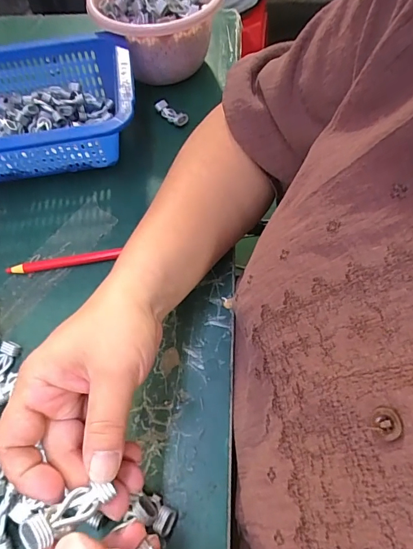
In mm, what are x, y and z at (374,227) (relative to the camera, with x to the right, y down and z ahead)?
(80, -22, 188)

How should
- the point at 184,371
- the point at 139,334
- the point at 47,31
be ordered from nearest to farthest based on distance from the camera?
the point at 139,334 < the point at 184,371 < the point at 47,31

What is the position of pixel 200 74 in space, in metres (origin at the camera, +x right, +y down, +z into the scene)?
(-0.008, -0.246, 0.471)

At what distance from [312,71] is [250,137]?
62 millimetres

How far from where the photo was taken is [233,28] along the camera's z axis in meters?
0.533

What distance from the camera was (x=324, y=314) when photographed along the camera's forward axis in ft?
0.643

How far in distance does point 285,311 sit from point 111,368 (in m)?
0.096

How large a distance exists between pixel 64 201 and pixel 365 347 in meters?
0.315

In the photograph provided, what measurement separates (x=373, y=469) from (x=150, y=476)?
0.161 metres

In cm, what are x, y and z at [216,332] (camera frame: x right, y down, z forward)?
(0.8, 4.7, 31.8)

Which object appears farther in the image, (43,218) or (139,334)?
(43,218)

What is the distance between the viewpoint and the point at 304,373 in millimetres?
195

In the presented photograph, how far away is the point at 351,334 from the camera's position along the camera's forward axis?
18.5 centimetres

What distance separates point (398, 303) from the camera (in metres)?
0.177

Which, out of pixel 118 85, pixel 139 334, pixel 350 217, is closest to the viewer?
pixel 350 217

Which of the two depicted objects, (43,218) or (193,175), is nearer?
(193,175)

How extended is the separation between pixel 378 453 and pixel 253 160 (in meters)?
0.215

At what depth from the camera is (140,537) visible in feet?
0.648

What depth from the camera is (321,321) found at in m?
0.195

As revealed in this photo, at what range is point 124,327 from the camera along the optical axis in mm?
213

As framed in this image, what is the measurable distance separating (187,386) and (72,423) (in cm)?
10.2

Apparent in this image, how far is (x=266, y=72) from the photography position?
27.8 centimetres

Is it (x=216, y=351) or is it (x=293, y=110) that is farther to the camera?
(x=216, y=351)
